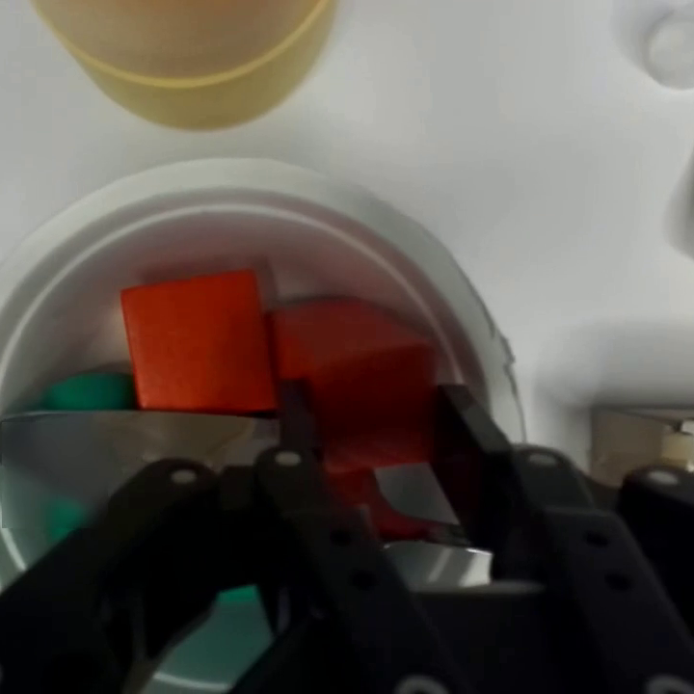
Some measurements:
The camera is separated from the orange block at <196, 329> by 0.194 m.
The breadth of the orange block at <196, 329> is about 0.038 m.
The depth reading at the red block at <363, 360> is 0.160 m.
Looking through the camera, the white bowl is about 0.187 m away.
